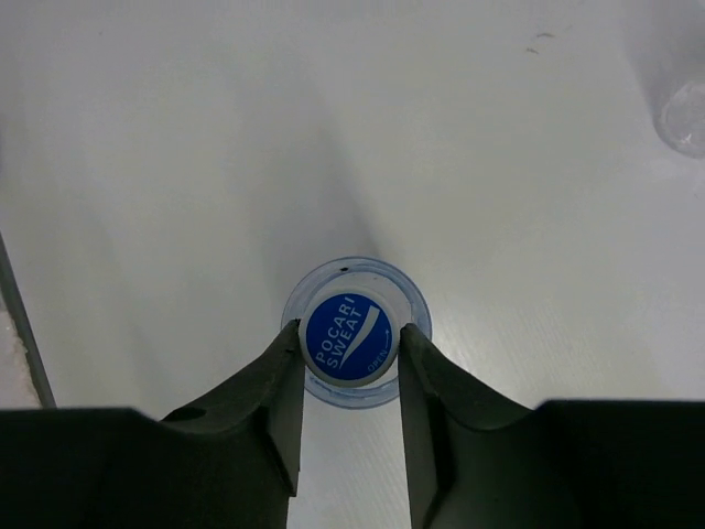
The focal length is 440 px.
Less than 500 mm between the lens and the spot at <279, 290>?

yes

From where this photo was taken, how far away is the spot at <251, 316>? Report lengths in mm.

338

Tell me which of the spot at <432, 363> and the spot at <320, 436> is more distant from the lens.

spot at <320, 436>

What is the distance between the spot at <320, 436> and the spot at <251, 316>, measured point to point? Report lengths in mm.

105

Determine the distance from the spot at <283, 165> to the spot at <79, 185>. Report lengths in mm.

177

So how far away from us is the spot at <354, 241> in this picture? Report lengths in mm.

337

Work out how far the spot at <283, 165> is from the camera's viewpoint. Report lengths in mm.

349

What is the true 3D distance from the spot at <354, 241> to the spot at <279, 290>? Report lengths in mm.

69

